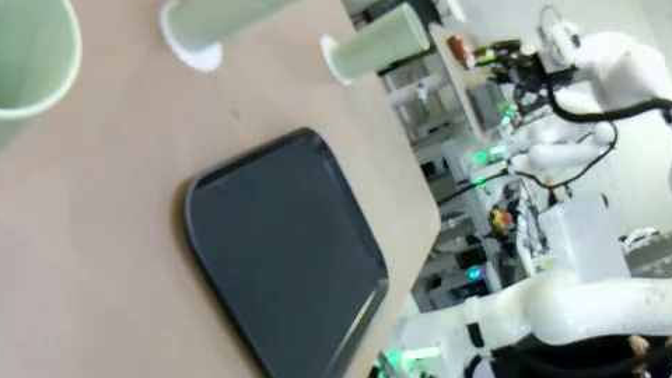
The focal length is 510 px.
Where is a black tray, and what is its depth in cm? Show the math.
Pixel: (286, 249)
Edges: (239, 158), (347, 367)
Apparent size = √((347 - 239)² + (367 - 158)²) = 235 px
True size ≈ 26.3 cm
Depth = focal length · true size / apparent size = 510 · 26.3 / 235 = 57.1 cm
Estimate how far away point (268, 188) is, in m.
0.568
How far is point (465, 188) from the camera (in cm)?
230.1
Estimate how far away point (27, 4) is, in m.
0.168
